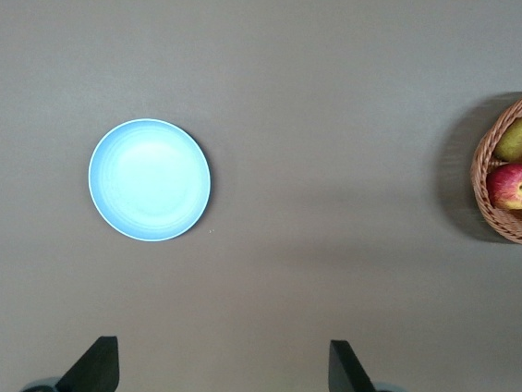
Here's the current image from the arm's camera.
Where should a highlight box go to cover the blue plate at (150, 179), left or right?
left
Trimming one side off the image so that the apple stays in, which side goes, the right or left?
left
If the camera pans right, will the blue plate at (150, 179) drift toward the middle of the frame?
no
